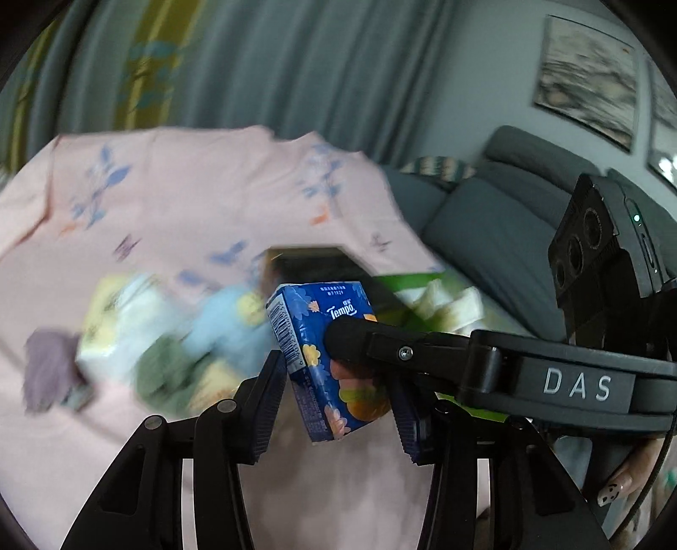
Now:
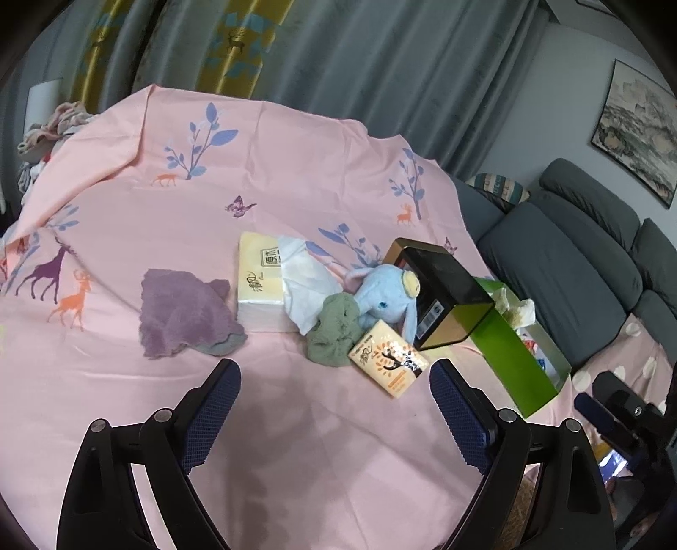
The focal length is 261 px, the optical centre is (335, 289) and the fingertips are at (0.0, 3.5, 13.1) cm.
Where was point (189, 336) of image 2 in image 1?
[45, 394]
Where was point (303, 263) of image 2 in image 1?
[147, 302]
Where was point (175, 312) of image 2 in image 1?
[39, 373]
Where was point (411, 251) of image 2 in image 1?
[283, 262]
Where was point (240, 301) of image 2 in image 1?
[79, 356]
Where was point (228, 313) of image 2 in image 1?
[71, 369]
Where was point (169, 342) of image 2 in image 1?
[35, 400]
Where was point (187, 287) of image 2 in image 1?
[51, 346]
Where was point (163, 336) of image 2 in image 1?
[33, 395]
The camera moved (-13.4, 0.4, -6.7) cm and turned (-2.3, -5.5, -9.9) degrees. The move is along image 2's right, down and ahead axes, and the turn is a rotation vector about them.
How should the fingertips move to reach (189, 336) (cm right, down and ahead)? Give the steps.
Same point in image 1: (45, 394)
Lens distortion: too large to triangulate
Depth ≈ 19.6 cm
Right of the camera ≈ -12.5 cm
Down from the camera ≈ 4.1 cm
Offset = (right, down, depth) - fingertips = (-12.5, 4.1, 19.6) - (0.0, 3.5, 13.1) = (-12.5, 0.6, 6.5) cm
Between the fingers? no
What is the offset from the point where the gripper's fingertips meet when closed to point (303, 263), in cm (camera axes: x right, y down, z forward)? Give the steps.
Same point in image 1: (147, 302)
Lens distortion: too large to triangulate
Depth ≈ 30.1 cm
Right of the camera = (x - centre x) · depth / focal length = (303 - 335) · 30.1 / 261 = -3.7 cm
Down from the camera = (y - centre y) · depth / focal length = (263 - 289) · 30.1 / 261 = -3.0 cm
Offset = (right, down, depth) - fingertips = (-3.7, -3.0, 30.1) - (0.0, 3.5, 13.1) = (-3.7, -6.5, 17.0) cm
Between the fingers? no
